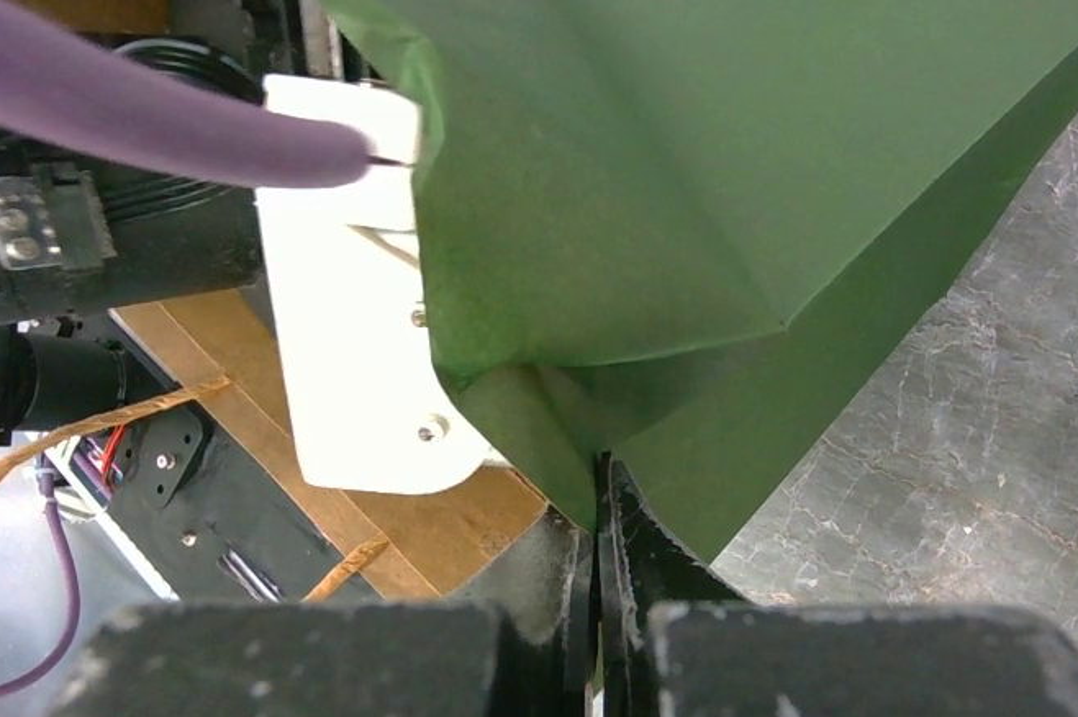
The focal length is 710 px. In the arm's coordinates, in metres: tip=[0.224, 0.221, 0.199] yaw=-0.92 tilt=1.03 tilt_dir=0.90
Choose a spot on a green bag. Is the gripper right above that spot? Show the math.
Green bag: at (723, 172)
Spot straight below the gripper: (758, 469)
Error right in the picture ≈ 0.031 m (measured parallel to the ground, though from here the point appears left of the landing spot)
Error up in the picture ≈ 0.056 m
Picture right, in the arm's axes = (cos(yaw), sin(yaw)) = (cos(-0.92), sin(-0.92)) = (0.606, -0.796)
Picture up, in the arm's axes = (-sin(yaw), cos(yaw)) = (0.796, 0.606)
Move = error right · picture right + error up · picture up = 0.031 · (0.606, -0.796) + 0.056 · (0.796, 0.606) = (0.063, 0.009) m
Goal = tip + move = (0.224, 0.221) + (0.063, 0.009) = (0.287, 0.230) m
Length of the move = √(0.063² + 0.009²) = 0.064 m
Lined up (within 0.02 m)? 0.064 ≥ 0.02, so no
